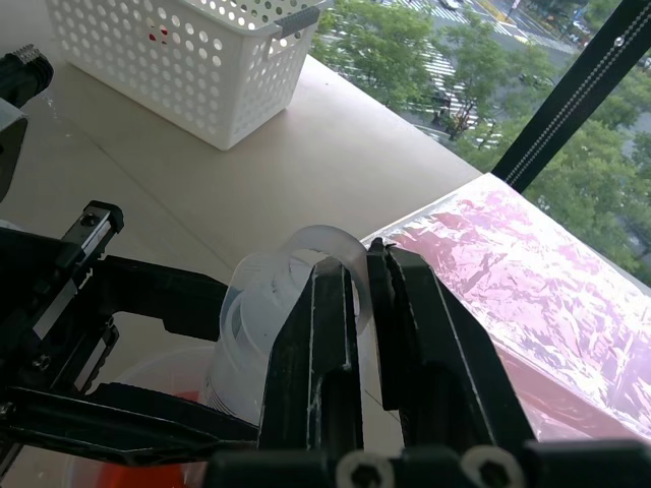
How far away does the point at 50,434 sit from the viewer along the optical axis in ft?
0.326

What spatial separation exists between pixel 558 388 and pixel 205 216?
32.9 cm

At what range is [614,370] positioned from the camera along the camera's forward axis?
366mm

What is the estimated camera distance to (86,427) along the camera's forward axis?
101 mm

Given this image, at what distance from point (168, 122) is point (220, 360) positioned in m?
0.350

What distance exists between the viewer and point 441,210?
0.442m

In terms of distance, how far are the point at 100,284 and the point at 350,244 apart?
106 millimetres

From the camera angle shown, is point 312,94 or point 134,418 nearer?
point 134,418

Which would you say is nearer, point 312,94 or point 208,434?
point 208,434

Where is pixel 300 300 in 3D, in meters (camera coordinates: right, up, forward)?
(-0.004, -0.010, 0.077)

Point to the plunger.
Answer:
[306,264]

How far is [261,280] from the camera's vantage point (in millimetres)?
117

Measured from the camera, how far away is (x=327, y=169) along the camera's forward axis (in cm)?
43.5

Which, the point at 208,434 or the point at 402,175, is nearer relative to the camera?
the point at 208,434

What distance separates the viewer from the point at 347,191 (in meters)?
0.424

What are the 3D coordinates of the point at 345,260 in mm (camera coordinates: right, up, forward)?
(5, -3, 92)

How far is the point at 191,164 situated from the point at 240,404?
31.0 cm

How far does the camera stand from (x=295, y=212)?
37.9 cm
